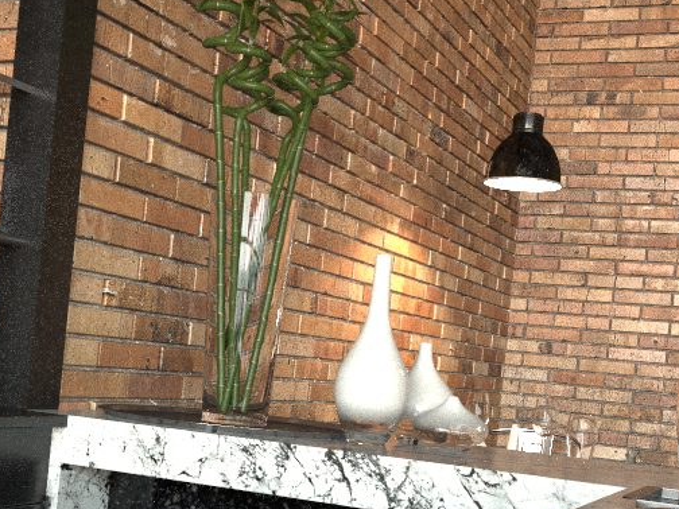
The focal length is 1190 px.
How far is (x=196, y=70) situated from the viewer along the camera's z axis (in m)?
3.11

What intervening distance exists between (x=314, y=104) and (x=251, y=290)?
0.42 meters

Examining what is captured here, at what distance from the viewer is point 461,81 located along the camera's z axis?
5290mm

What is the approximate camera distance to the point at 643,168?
20.4 feet

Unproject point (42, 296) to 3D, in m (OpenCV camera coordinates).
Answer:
(-0.63, 0.09, 2.51)

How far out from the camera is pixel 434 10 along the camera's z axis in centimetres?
489

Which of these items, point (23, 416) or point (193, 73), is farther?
point (193, 73)

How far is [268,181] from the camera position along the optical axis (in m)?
3.56

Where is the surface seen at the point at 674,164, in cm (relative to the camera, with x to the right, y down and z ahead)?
(166, -44, 617)

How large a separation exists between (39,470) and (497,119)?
3.93m

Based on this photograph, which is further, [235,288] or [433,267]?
[433,267]

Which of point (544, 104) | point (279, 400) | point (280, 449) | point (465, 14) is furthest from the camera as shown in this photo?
point (544, 104)

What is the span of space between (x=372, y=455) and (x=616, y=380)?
165 inches

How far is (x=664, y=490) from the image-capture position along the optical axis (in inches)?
73.3

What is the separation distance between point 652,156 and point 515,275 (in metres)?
0.90

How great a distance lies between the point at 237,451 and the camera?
2.28 meters

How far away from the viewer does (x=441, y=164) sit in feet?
16.9

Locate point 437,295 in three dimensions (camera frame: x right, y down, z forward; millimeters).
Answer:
(416, 178, 5168)

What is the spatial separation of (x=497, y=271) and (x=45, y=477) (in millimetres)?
3974

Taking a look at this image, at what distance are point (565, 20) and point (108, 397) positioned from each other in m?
4.34

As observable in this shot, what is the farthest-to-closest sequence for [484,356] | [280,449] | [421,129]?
[484,356] > [421,129] > [280,449]

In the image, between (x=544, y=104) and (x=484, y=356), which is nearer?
(x=484, y=356)

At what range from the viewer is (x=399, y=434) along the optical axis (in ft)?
8.56
